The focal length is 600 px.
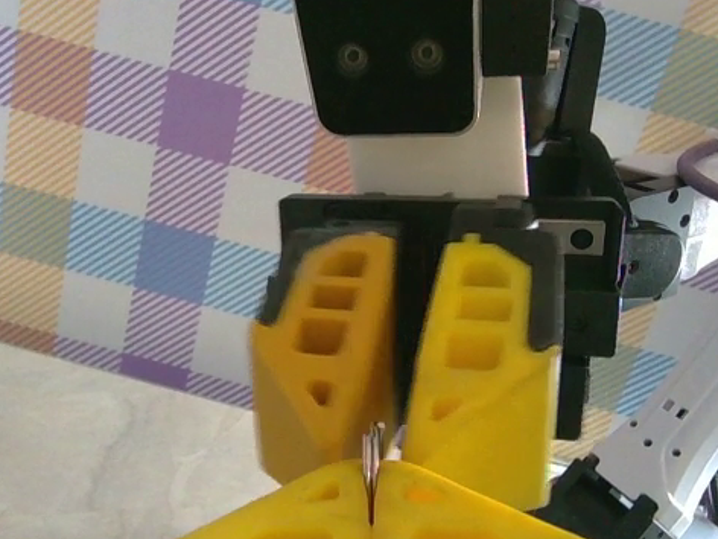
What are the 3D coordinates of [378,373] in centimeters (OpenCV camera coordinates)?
(0.4, 2.1, 12.1)

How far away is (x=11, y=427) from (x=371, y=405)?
54.2cm

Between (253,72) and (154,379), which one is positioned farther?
(154,379)

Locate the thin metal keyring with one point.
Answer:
(378, 446)

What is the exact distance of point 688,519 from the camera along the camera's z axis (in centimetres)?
38.0

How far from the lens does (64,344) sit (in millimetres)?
759

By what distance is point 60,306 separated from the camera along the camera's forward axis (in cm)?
74.6

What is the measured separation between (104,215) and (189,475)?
342mm

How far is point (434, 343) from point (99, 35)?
68.8 centimetres

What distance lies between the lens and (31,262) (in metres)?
0.735

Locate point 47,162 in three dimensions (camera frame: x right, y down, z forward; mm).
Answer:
(-366, -126, 703)

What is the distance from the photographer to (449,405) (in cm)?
10.0

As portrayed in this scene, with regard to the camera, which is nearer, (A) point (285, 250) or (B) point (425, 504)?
(B) point (425, 504)

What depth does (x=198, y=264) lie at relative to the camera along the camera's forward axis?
2.366ft

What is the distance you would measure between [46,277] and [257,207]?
283 mm

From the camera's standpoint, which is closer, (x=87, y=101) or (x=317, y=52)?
(x=317, y=52)

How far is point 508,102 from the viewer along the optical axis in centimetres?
15.1

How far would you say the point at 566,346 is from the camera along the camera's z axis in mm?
167
